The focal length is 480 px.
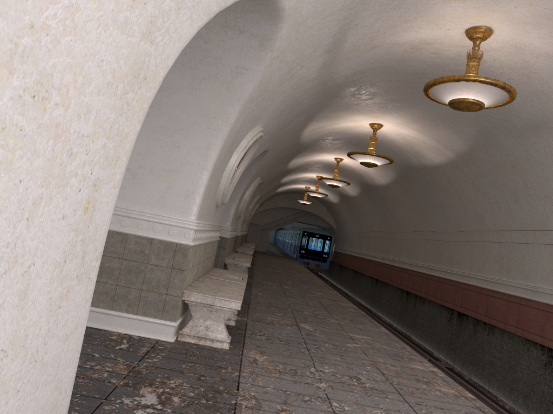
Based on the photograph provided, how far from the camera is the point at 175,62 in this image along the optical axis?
4327mm

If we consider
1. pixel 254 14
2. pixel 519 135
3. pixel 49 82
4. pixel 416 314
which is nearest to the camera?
pixel 49 82

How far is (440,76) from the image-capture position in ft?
23.3

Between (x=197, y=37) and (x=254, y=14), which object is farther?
(x=197, y=37)

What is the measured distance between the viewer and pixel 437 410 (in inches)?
165

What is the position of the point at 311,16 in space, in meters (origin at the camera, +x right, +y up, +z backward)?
(0.29, 1.61, -4.05)

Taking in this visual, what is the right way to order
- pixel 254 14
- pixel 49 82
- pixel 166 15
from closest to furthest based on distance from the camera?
pixel 49 82 < pixel 166 15 < pixel 254 14

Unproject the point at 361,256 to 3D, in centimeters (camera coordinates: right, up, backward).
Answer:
(396, -230, -2227)

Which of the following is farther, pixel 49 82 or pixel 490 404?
pixel 490 404

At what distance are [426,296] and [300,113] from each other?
25.1 feet

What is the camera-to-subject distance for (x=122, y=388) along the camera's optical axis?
330cm

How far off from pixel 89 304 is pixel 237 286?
160 inches

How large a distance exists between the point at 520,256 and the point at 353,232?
15.6 m

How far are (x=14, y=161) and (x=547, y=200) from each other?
329 inches

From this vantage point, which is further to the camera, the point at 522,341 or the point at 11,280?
the point at 522,341

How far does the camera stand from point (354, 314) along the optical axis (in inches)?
373

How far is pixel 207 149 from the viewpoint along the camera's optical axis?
4.80 m

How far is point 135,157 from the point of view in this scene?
4825 millimetres

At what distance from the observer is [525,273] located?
344 inches

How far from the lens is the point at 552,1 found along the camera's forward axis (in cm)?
469

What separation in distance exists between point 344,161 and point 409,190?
8.23ft

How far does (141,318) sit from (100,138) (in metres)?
3.39

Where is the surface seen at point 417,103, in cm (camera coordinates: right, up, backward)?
(250, 184, -847)
